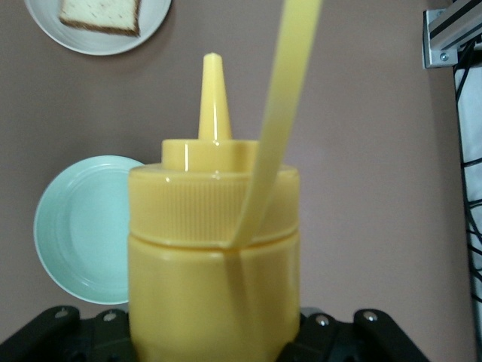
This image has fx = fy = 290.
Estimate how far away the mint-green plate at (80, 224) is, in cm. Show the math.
Physical size ≈ 18.6 cm
Edge pixels: (77, 296), (91, 158)
Apparent size = sqrt((91 - 77)^2 + (296 - 158)^2) = 139 px
Depth = focal length * physical size / apparent size = 290 * 18.6 / 139 = 38.8 cm
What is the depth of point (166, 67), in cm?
41.4
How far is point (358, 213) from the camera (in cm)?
42.0
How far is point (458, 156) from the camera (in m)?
0.422
